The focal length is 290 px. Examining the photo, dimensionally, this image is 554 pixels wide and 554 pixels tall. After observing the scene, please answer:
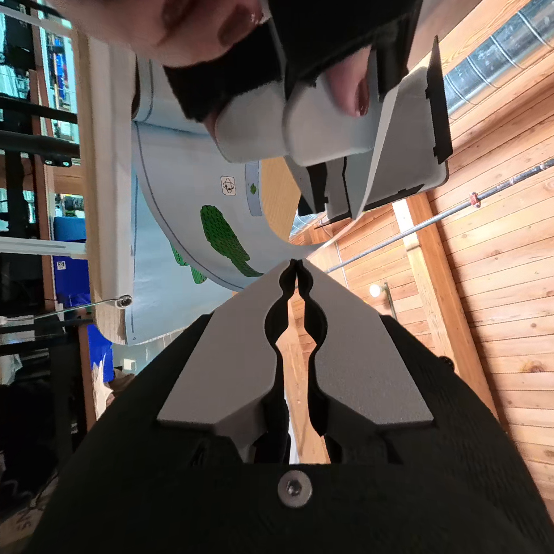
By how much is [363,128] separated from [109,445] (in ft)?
0.44

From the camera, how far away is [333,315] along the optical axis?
0.309 feet

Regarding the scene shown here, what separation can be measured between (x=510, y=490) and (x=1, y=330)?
1.52m

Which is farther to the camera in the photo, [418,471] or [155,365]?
[155,365]

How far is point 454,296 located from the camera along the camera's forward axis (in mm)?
2345

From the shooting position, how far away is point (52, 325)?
48.49 inches

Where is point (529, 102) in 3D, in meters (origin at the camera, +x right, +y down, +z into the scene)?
(1.766, -1.209, 1.942)

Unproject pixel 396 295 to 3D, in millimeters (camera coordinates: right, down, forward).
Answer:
(1247, 195, 2915)

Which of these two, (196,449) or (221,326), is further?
(221,326)

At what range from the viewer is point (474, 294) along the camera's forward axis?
228.8 centimetres

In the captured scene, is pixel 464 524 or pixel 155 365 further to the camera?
pixel 155 365

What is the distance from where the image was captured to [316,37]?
0.09m

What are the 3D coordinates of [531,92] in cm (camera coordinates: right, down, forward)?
(176.8, -127.4, 193.5)

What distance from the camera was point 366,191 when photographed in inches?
5.75

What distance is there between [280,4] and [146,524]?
4.90 inches

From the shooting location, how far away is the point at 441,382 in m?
0.07

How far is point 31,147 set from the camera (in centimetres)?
45.3

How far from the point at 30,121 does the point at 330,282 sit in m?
2.03

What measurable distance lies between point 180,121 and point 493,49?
1.99 m

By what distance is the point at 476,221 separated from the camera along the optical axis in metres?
2.25

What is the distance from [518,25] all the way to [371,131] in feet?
6.62
